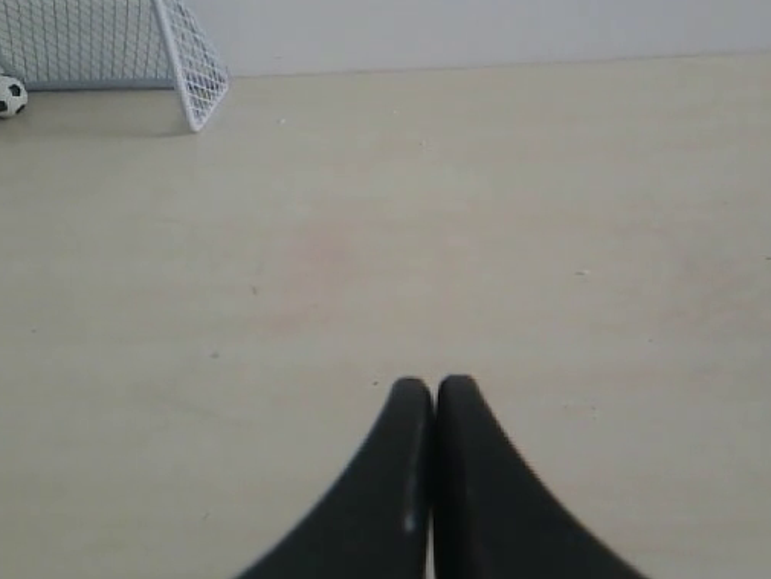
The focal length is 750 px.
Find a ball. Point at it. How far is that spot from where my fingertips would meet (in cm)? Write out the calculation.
Where the fingertips would meet: at (437, 429), depth ≈ 12.0 cm
Ball: at (5, 98), depth ≈ 61.5 cm
Forward = object depth − fingertip depth = 61.5 − 12.0 = 49.5 cm
Right of the fingertips ≈ -35.2 cm
Down from the fingertips ≈ -13.8 cm
Total distance = √(forward² + right² + down²) = √(49.5² + (-35.2)² + (-13.8)²) = 62.3 cm
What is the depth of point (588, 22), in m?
0.630
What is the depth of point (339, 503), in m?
0.080
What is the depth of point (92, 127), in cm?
60.9
